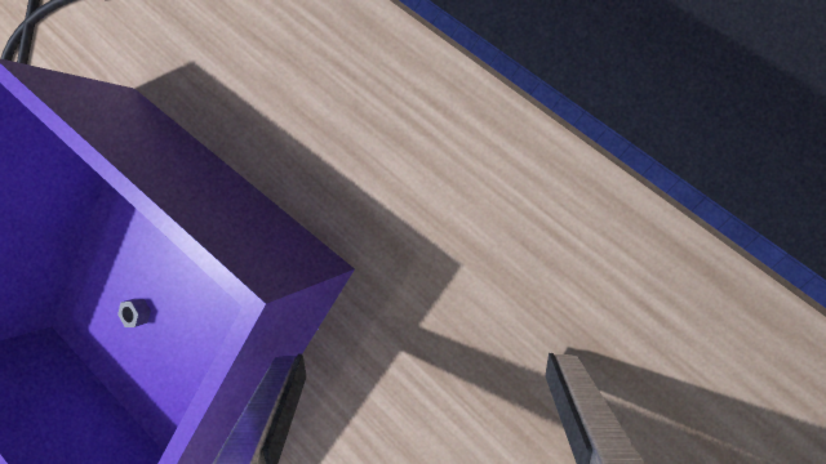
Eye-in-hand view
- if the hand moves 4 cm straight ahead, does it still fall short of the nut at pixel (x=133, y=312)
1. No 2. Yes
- 2. Yes
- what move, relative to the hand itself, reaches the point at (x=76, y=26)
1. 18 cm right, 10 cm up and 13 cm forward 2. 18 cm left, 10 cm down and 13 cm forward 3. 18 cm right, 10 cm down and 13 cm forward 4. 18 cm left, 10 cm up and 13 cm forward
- 4. 18 cm left, 10 cm up and 13 cm forward
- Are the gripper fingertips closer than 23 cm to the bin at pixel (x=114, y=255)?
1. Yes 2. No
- 1. Yes
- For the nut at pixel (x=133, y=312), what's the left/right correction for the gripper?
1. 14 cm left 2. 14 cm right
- 1. 14 cm left
